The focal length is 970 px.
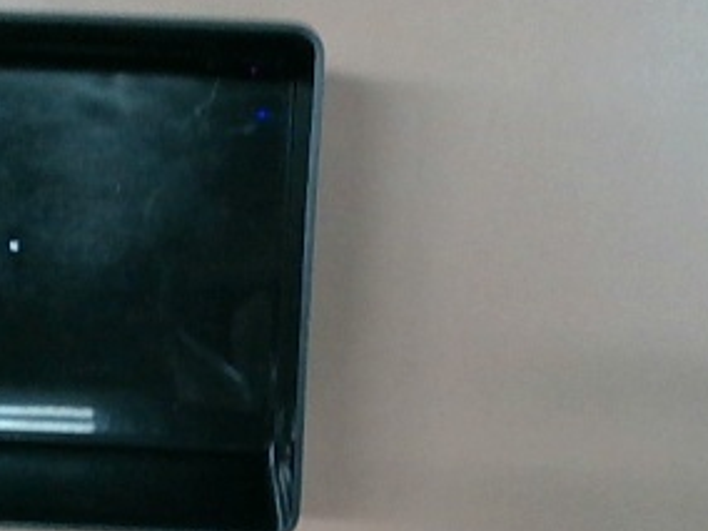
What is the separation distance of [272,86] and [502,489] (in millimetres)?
268

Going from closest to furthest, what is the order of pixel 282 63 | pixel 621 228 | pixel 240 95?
1. pixel 282 63
2. pixel 240 95
3. pixel 621 228

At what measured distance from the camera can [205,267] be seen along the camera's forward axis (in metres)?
0.529

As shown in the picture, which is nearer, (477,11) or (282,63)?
(282,63)

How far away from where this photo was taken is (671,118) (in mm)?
547

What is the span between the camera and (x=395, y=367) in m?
0.556

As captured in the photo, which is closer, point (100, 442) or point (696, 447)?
point (100, 442)

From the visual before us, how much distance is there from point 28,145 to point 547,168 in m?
0.283

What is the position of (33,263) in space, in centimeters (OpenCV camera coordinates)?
(-17.7, -0.1, 52.0)

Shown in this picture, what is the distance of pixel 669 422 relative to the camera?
575 millimetres

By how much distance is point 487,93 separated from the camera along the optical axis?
0.537 metres

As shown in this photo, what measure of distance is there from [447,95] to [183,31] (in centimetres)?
16.8

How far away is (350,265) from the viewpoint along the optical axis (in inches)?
21.47

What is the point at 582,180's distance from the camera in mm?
548

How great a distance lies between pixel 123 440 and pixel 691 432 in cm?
33.0

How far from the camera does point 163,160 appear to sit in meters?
0.517

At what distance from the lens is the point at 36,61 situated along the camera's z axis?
0.500m

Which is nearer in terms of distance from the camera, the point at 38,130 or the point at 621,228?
the point at 38,130

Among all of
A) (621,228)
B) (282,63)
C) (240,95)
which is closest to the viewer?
(282,63)

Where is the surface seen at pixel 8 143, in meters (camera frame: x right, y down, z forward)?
(-0.186, -0.066, 0.507)

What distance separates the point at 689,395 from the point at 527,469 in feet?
0.336

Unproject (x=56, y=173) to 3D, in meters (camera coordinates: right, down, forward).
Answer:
(-0.162, -0.050, 0.513)

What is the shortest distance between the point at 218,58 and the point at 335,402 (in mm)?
205
